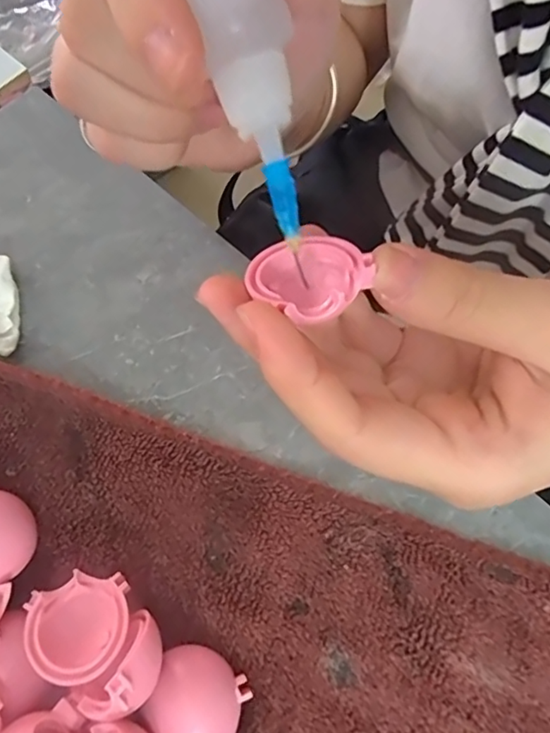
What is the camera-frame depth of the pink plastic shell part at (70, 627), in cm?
16.2
